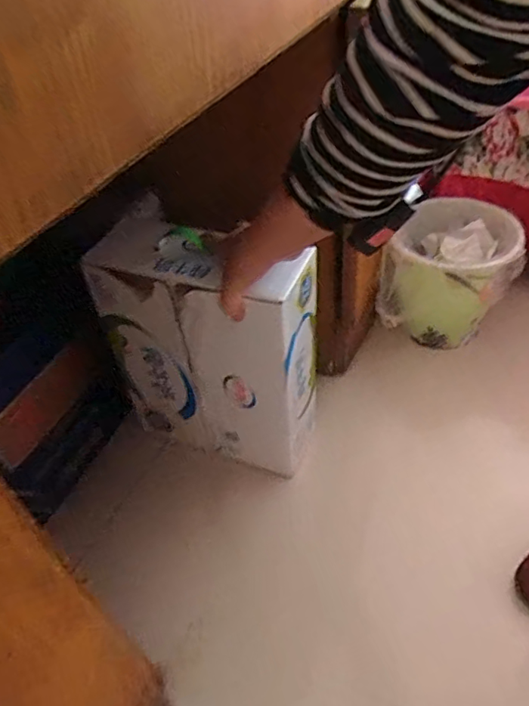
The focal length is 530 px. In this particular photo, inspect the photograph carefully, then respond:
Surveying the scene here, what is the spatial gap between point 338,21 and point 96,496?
71.7 centimetres

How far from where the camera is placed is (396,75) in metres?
0.316

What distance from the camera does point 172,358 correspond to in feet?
2.369

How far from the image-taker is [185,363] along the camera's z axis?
0.714m

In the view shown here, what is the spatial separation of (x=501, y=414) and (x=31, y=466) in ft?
2.659

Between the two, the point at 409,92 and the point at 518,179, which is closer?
the point at 409,92

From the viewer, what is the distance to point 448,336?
0.956 meters

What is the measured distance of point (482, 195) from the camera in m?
0.921

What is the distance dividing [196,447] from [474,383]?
0.533 meters

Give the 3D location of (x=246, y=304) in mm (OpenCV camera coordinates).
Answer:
(-20, -54, 585)

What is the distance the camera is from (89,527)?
80.6cm

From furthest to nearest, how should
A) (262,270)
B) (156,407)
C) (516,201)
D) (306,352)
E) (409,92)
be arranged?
(516,201) > (156,407) > (306,352) > (262,270) > (409,92)

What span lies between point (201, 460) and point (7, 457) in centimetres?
28.3

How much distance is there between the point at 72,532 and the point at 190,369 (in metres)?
0.320

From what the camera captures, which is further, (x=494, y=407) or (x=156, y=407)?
(x=494, y=407)

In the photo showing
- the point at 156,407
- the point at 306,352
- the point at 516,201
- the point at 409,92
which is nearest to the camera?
the point at 409,92

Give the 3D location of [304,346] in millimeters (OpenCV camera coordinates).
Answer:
(53, -8, 696)

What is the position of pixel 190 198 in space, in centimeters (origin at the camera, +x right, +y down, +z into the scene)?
(-9.2, -19.2, 66.0)

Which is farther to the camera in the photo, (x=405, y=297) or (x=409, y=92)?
(x=405, y=297)

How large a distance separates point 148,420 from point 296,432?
252mm

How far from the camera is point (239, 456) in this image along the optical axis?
2.686ft

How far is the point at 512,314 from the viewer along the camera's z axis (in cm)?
100.1

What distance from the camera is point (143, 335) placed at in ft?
2.338
